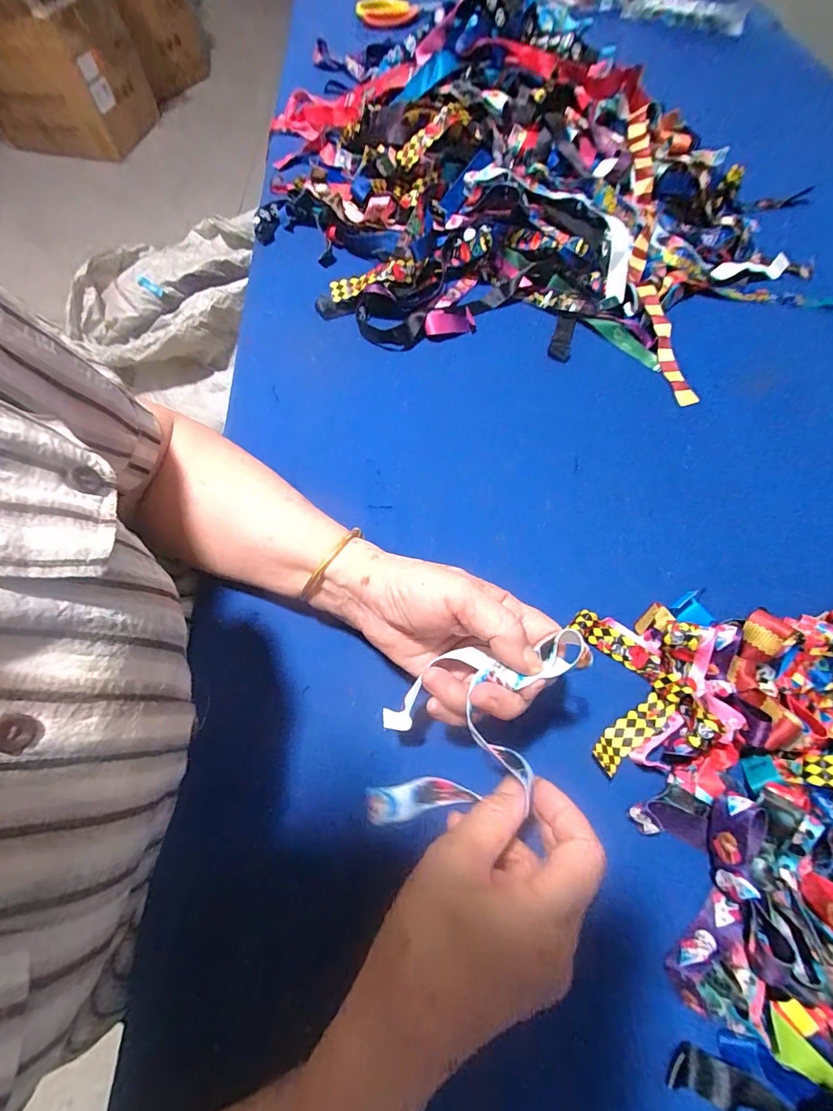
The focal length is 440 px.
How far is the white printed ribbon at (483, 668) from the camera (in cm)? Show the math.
Edges: (368, 820), (581, 635)
Real size ≈ 17.3 cm
Size in pixels = √((581 − 368)² + (820 − 635)²) = 282 px
Depth = focal length × real size / size in pixels = 440 × 17.3 / 282 = 27.0 cm
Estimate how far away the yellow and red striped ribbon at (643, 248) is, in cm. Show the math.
Edges: (628, 115), (679, 406)
Real size ≈ 34.2 cm
Size in pixels = √((679 − 628)² + (406 − 115)²) = 295 px
Depth = focal length × real size / size in pixels = 440 × 34.2 / 295 = 51.0 cm
